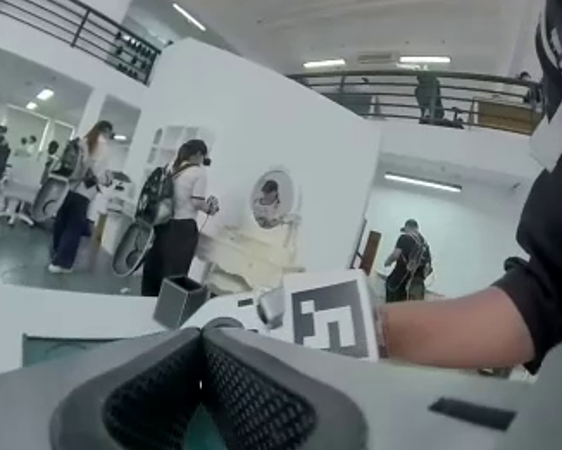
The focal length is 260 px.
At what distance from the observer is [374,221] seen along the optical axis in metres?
4.66

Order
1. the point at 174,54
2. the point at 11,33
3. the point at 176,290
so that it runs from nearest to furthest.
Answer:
1. the point at 176,290
2. the point at 11,33
3. the point at 174,54

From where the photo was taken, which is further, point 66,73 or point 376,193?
point 376,193

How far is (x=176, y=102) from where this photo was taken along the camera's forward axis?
10.968 ft

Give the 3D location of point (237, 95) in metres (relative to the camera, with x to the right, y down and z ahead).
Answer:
(-0.455, -1.522, 2.827)

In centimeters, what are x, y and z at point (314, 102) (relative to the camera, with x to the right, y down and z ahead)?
(36.4, -115.1, 240.3)

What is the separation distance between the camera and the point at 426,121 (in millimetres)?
3597

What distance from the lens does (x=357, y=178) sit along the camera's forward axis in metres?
2.20

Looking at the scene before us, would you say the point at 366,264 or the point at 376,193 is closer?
the point at 366,264

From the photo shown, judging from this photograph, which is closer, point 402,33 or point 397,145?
point 397,145

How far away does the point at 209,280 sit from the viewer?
96.24 inches

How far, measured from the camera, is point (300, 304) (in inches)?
7.49

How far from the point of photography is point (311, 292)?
0.629 ft

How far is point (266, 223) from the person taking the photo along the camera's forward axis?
2.45 m

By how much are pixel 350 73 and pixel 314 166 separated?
254.4 cm

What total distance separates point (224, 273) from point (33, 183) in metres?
2.87

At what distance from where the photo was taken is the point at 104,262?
8.155ft

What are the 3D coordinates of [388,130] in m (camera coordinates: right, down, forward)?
(1.673, -1.375, 3.872)

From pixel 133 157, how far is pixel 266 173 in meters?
2.52

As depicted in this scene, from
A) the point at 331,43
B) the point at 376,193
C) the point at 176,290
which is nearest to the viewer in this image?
the point at 176,290

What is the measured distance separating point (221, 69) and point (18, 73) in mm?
3477

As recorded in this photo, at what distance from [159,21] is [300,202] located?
5827mm

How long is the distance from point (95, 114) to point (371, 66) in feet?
21.01
